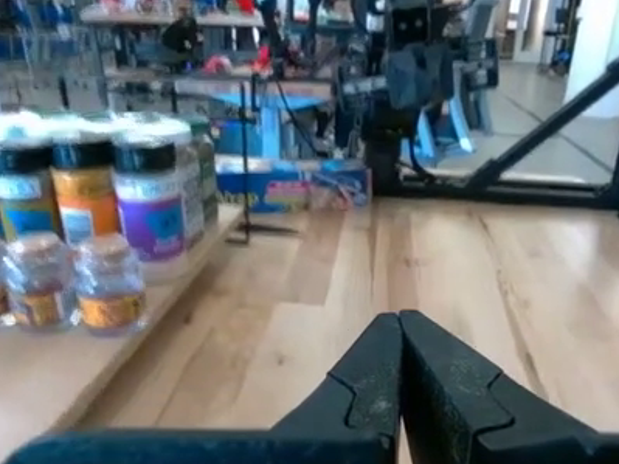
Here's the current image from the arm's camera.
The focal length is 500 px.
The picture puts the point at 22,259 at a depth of 33.2 cm.
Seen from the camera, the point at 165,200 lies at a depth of 38.7 cm.
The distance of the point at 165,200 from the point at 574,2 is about 404.9 cm.
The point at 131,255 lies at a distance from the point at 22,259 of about 6.4 cm.
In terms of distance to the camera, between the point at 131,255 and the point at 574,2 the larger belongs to the point at 574,2.
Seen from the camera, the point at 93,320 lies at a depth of 34.1 cm.
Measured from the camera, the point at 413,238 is 60.4 cm away.
